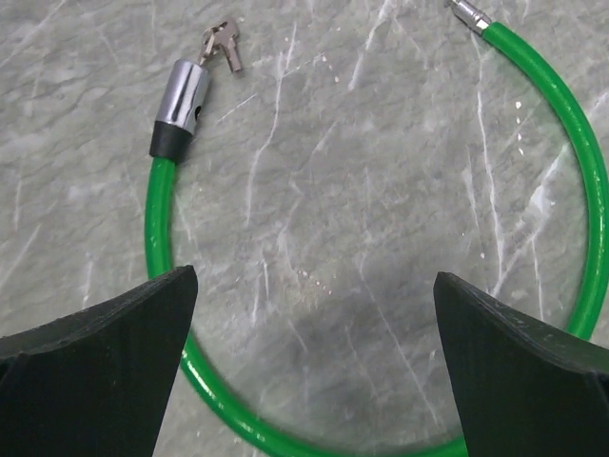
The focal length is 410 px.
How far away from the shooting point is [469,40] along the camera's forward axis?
0.250 meters

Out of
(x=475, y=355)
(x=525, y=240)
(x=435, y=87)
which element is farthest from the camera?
(x=435, y=87)

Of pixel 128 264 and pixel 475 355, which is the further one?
pixel 128 264

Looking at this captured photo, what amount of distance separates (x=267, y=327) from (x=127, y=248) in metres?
0.095

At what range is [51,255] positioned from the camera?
25.0 cm

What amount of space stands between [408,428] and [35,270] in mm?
231

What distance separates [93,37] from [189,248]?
155 mm

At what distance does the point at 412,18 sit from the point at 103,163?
0.212 meters

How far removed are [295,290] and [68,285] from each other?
13.3 cm

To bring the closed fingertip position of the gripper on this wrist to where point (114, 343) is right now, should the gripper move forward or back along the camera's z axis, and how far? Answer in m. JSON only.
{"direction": "back", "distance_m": 0.052}

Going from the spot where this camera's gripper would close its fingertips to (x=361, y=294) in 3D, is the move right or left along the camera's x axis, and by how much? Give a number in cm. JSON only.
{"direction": "right", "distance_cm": 2.8}

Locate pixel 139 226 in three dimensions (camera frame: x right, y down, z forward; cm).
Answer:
(-9.7, -0.1, 24.9)

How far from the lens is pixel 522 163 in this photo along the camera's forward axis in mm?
234

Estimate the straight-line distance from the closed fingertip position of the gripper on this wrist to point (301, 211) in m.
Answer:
0.096

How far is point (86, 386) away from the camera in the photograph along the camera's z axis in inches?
3.41

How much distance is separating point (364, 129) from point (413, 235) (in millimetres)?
70

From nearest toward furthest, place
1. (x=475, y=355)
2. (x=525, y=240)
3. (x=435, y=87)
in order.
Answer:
(x=475, y=355)
(x=525, y=240)
(x=435, y=87)

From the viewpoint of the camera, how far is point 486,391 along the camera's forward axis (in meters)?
0.097

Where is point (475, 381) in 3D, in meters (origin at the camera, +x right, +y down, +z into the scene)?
(0.045, 0.040, 0.104)

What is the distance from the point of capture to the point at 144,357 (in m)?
0.112

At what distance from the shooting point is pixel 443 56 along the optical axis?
9.82 inches

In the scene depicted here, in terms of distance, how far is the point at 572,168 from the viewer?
0.756 ft

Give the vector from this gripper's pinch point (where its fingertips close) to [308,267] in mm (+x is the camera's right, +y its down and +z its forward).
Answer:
(-1, 4, 86)

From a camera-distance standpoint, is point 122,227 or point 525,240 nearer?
point 525,240

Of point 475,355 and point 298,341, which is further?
point 298,341

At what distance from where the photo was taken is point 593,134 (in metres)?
0.220

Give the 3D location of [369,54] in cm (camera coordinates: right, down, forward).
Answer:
(4.1, -10.8, 25.4)
